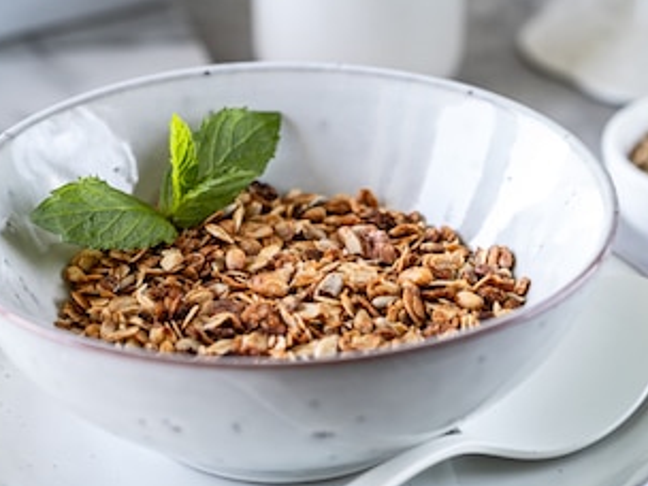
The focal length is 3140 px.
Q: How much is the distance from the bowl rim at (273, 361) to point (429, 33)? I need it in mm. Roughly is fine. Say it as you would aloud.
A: three hundred millimetres
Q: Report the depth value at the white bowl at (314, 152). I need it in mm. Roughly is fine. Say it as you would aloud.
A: eight hundred seventy-five millimetres
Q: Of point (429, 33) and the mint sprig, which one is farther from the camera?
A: point (429, 33)
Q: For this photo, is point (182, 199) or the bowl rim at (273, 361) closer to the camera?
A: the bowl rim at (273, 361)
